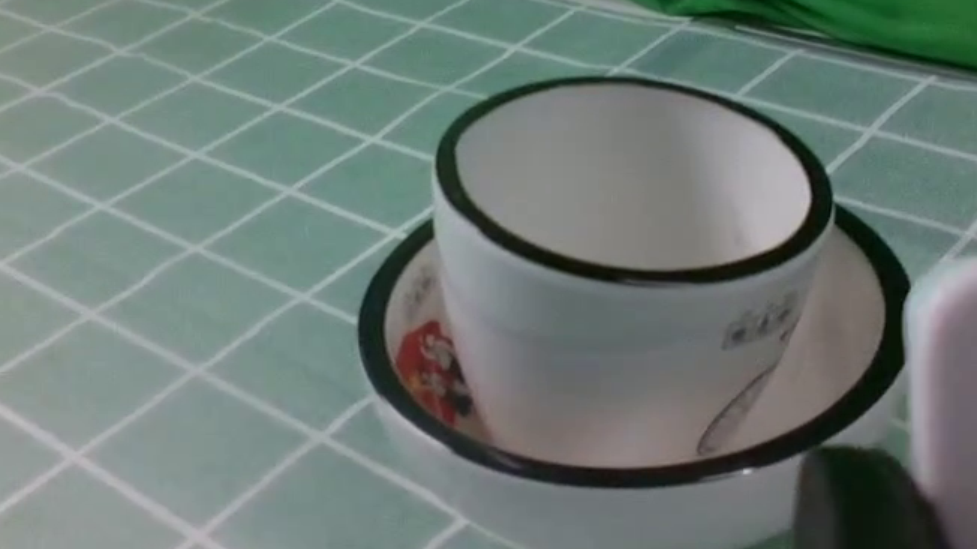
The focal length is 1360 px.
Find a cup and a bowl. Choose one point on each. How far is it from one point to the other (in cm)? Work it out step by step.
Cup: pixel (630, 194), depth ≈ 29.8 cm
Bowl: pixel (622, 516), depth ≈ 24.3 cm
Offset in the image plane ≈ 5.8 cm
Depth offset = 29.8 - 24.3 = 5.5 cm
Total distance = √(offset in the image plane² + depth offset²) = √(5.8² + 5.5²) = 8.0 cm
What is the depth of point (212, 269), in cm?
40.3
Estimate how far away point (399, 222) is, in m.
0.415
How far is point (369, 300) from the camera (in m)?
0.294
